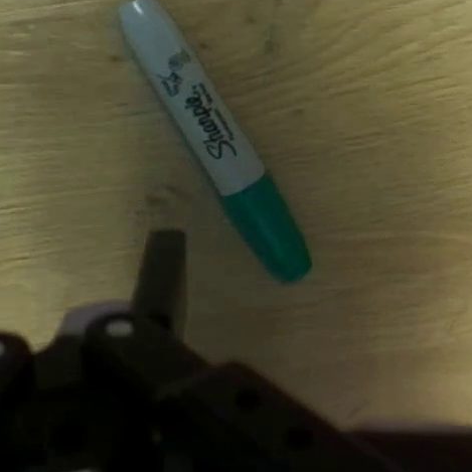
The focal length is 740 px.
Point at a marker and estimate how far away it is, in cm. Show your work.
Pixel: (253, 203)
Endpoints: (193, 152), (239, 125)
Apparent span = √((239 - 193)² + (152 - 125)²) = 53 px
Physical span ≈ 2.2 cm
Depth = focal length × physical span / apparent span = 740 × 2.2 / 53 = 30.7 cm
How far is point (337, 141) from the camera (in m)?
0.32
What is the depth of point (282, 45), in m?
0.30
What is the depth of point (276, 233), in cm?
31.9
